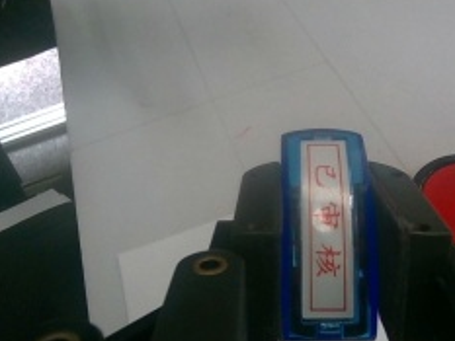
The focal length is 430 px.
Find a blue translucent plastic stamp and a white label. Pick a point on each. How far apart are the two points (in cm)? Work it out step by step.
Blue translucent plastic stamp: at (329, 262), depth ≈ 8.8 cm
White label: at (327, 189), depth ≈ 9.3 cm
Difference in the image plane ≈ 1.5 cm
Depth difference = 9.3 - 8.8 = 0.5 cm
Total distance = √(difference in the image plane² + depth difference²) = √(1.5² + 0.5²) = 1.6 cm
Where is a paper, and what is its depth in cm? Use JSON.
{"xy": [51, 199], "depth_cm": 33.4}
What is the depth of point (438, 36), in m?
0.328
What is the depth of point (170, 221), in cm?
25.7
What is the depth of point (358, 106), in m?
0.296
